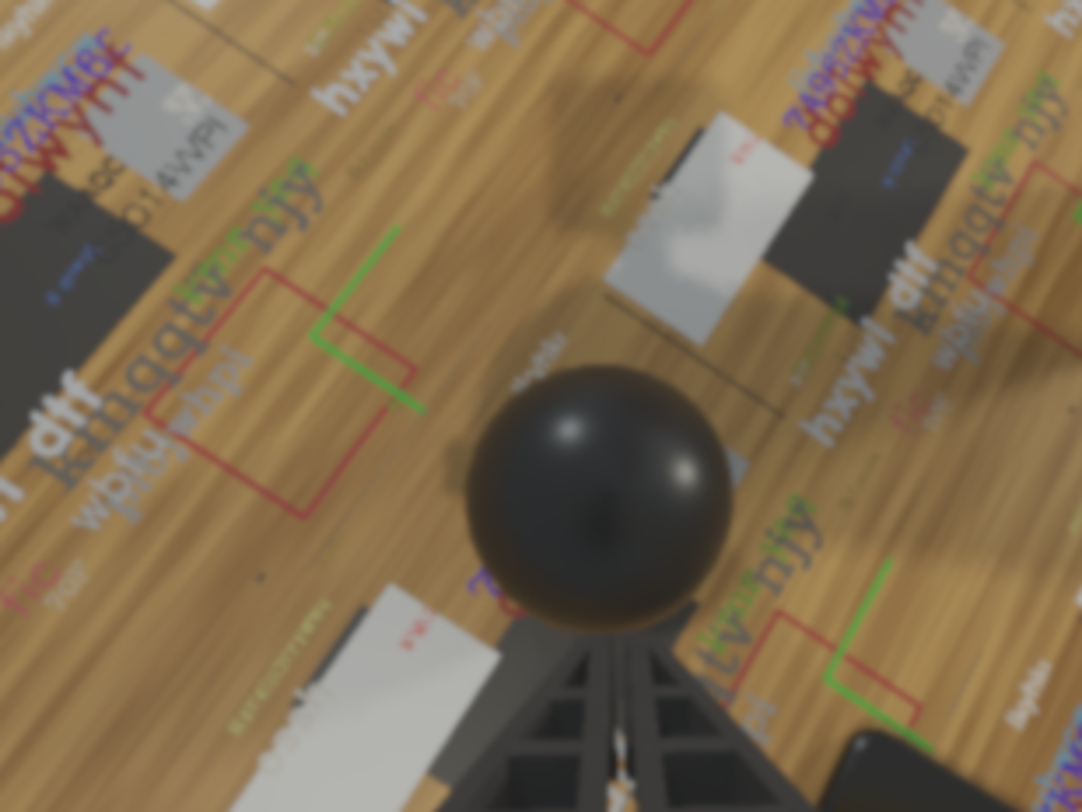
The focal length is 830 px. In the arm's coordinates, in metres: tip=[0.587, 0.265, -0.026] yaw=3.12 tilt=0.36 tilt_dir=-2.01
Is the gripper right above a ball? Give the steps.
Ball: at (600, 498)
Where the gripper would land: (594, 630)
Gap right in the picture ≈ -0.002 m
Gap up in the picture ≈ 0.028 m
Picture right, in the arm's axes = (cos(yaw), sin(yaw)) = (cos(3.12), sin(3.12)) = (-1.000, 0.022)
Picture up, in the arm's axes = (-sin(yaw), cos(yaw)) = (-0.022, -1.000)
Move = gap right * picture right + gap up * picture up = -0.002 * (-1.000, 0.022) + 0.028 * (-0.022, -1.000) = (0.001, -0.028) m
Goal = tip + move = (0.587, 0.265) + (0.001, -0.028) = (0.588, 0.237) m
Distance to move = sqrt(0.001^2 + (-0.028)^2) = 0.028 m
Lined up (within 0.02 m)? 0.028 >= 0.02, so no
